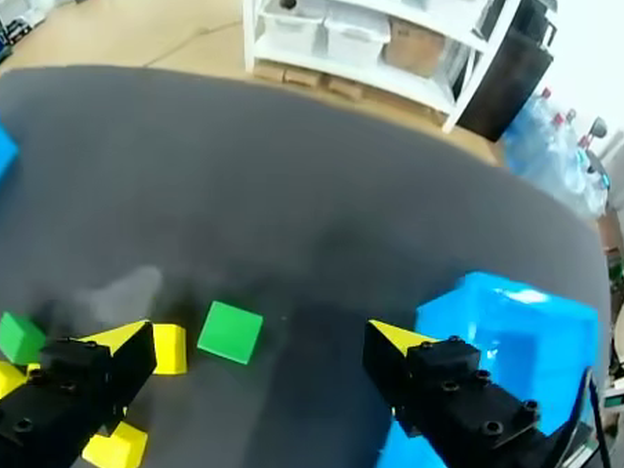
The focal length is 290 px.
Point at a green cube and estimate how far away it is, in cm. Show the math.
Location: (231, 329)
Endpoints: (203, 324), (256, 341)
Apparent size = sqrt((256 - 203)**2 + (341 - 324)**2) = 56 px
Real size ~ 3.1 cm
Depth = focal length * real size / apparent size = 290 * 3.1 / 56 = 16.1 cm
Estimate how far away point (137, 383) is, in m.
0.080
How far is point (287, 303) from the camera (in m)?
0.187
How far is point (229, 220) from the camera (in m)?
0.214
